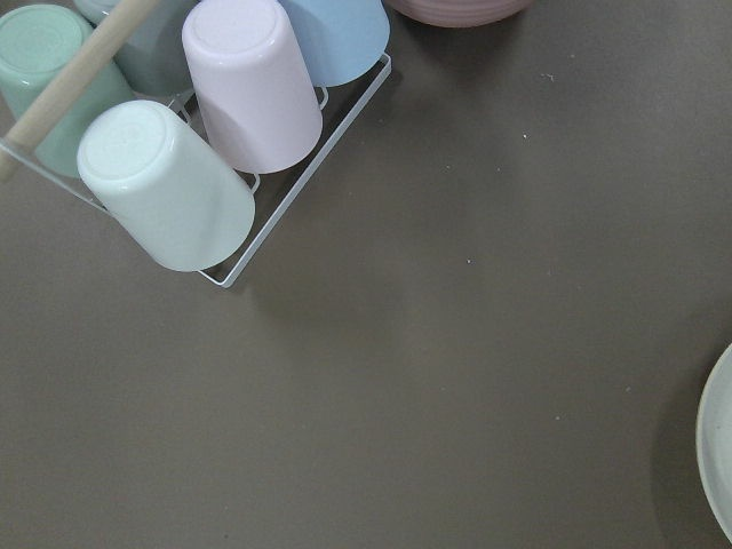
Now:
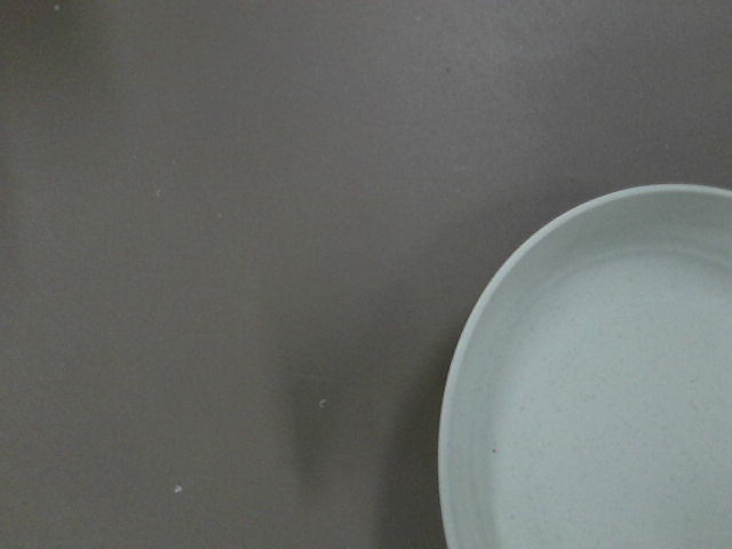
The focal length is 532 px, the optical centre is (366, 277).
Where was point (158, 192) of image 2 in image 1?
[549, 271]
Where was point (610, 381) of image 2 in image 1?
out of view
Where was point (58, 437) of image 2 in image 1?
[503, 384]
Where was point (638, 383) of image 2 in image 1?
out of view
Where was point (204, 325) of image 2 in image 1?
[570, 341]
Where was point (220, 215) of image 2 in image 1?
[579, 286]
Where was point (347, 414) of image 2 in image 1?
[640, 395]
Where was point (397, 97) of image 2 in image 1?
[679, 228]
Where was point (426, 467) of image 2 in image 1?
[679, 428]
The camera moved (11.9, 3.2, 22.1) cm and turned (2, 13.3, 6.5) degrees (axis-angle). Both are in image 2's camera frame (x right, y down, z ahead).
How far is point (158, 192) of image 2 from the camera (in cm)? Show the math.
Same point in image 1: (549, 271)
Lens distortion: small
Corrected for the turn = (549, 271) rotated by (-2, -13.3, -6.5) degrees = (418, 277)
Shift in x = 418 − 158 = 260 px
Pixels from centre = 418 − 366 = 52 px
Depth = (focal length × move right − pixels from centre × move ahead) / shift = (532 × 11.9 − 52 × 22.1) / 260 = (6330.8 − 1149.2) / 260 = 5181.6 / 260 = 19.9 cm
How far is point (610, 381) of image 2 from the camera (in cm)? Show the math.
Same point in image 1: out of view, so can't triangulate
Depth by eye ≈ 20.1 cm
